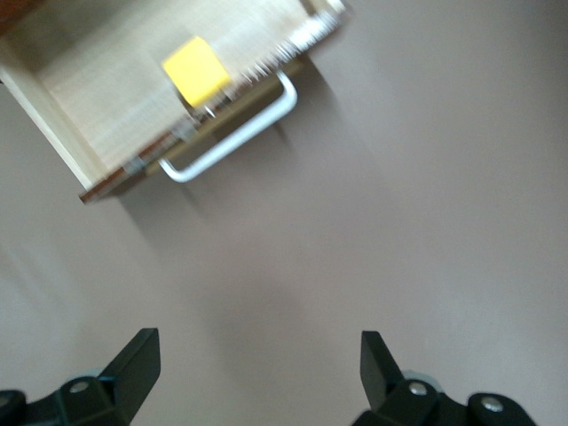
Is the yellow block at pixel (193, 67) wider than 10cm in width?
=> no
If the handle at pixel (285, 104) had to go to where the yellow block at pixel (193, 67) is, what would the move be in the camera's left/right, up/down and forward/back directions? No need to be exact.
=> left 9cm, up 3cm, back 2cm
